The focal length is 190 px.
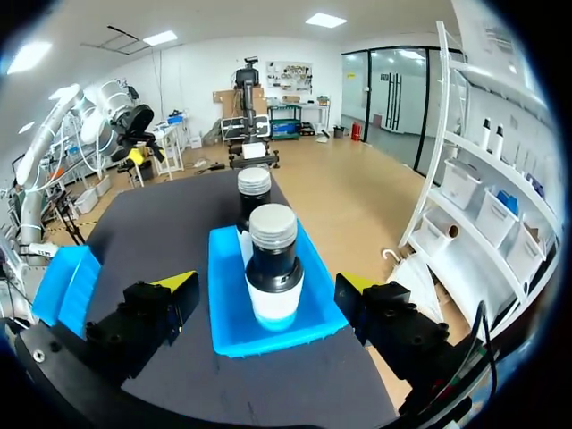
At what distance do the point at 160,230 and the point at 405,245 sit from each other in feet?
5.254

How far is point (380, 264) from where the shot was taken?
1238 mm

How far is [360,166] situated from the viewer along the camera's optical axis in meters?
2.640

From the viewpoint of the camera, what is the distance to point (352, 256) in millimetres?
1333

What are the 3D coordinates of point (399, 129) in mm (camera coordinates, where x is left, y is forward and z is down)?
(-2314, 2770, -1508)

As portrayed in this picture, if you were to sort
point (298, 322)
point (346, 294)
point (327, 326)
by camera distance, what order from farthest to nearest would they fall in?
point (298, 322) → point (327, 326) → point (346, 294)

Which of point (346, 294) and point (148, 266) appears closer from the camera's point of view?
point (346, 294)

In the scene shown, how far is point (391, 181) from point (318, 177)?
106.2cm

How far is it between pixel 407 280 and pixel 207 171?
8.864ft

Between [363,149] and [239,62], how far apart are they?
320.5 cm

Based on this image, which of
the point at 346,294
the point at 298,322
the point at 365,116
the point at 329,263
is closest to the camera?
the point at 346,294

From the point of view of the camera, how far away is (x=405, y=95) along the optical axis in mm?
2325

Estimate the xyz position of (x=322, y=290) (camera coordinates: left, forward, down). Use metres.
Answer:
(-0.071, 0.266, 0.124)

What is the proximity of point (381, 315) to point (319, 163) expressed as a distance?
2.838 metres

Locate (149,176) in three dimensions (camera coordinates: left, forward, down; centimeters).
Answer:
(194.3, 242.0, -50.6)

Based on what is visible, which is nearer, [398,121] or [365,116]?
[398,121]

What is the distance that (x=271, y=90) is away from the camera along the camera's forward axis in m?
3.658

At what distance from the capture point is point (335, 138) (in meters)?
3.870

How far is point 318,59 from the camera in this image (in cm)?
335.2

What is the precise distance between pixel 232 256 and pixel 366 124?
427.9 cm

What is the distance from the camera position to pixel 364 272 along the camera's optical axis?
3.947ft

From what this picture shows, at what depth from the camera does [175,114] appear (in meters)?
2.994
